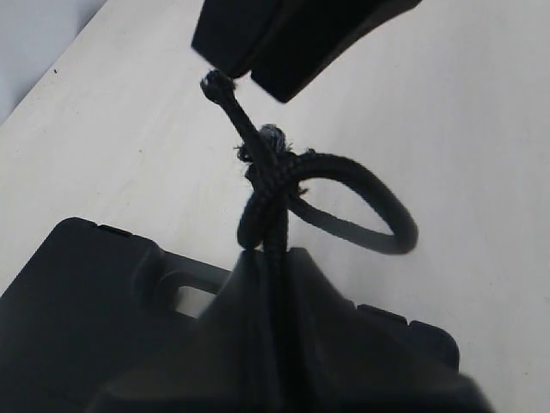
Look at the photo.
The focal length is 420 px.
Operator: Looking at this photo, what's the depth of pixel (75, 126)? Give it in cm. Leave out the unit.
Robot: 44.1
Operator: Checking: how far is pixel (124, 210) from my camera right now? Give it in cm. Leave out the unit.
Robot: 36.8
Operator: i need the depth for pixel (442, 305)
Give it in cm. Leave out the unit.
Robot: 29.6
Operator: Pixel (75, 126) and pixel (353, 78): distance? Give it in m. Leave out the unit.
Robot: 0.295
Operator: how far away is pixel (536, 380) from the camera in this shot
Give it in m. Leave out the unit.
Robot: 0.262
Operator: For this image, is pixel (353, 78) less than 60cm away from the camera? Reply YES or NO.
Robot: YES
